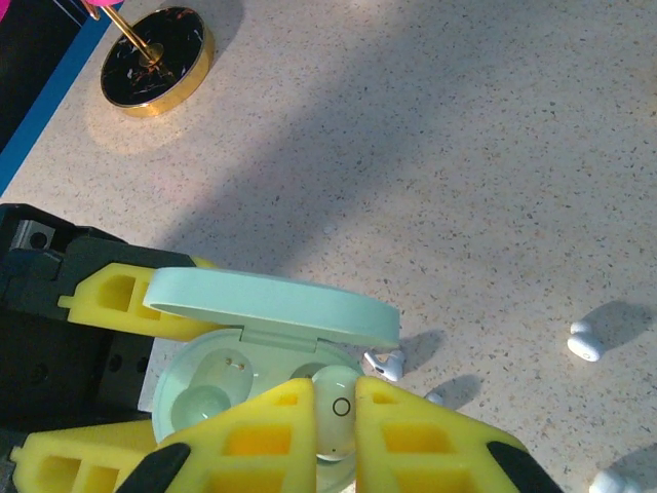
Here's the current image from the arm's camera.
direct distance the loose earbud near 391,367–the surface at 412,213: 13.0 cm.
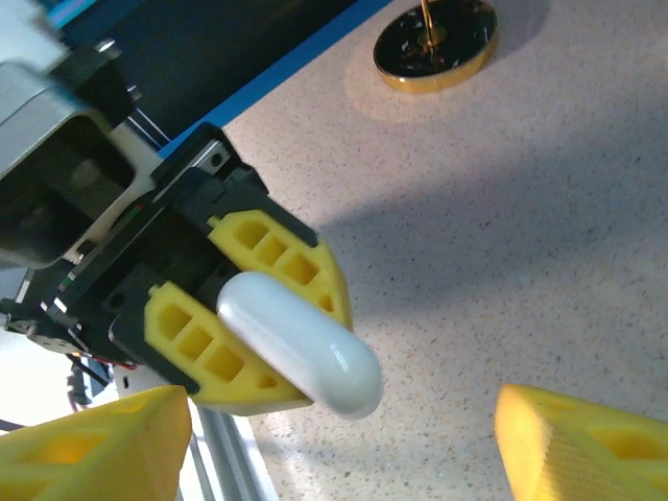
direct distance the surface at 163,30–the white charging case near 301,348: 61.2 cm.
